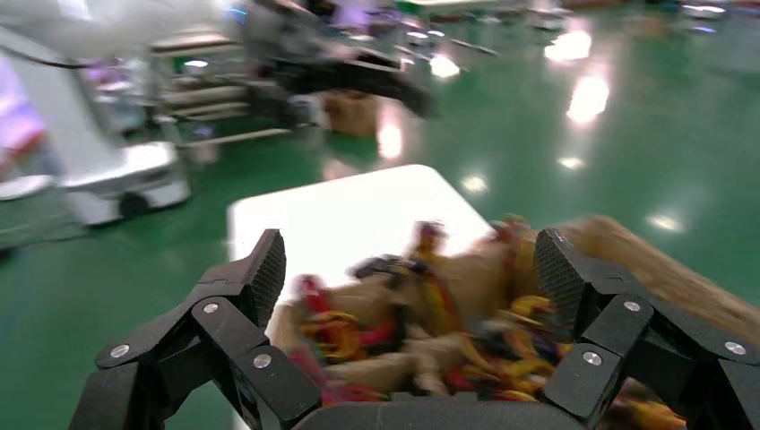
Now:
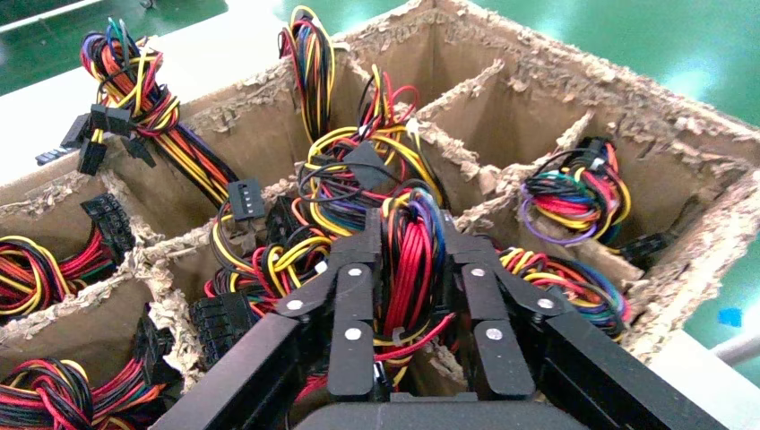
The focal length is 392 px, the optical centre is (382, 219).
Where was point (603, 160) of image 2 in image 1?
hidden
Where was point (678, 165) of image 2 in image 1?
hidden
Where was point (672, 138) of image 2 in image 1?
hidden
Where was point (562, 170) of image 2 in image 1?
hidden
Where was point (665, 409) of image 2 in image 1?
on the gripper
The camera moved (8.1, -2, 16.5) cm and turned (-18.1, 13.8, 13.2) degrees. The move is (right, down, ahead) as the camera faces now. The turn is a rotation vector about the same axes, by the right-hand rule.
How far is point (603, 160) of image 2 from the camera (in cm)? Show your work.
Match in image 1: hidden, so can't triangulate
Estimated depth ~ 20.0 cm
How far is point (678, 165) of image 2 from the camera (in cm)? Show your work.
Match in image 1: hidden, so can't triangulate
Estimated depth ~ 22.6 cm
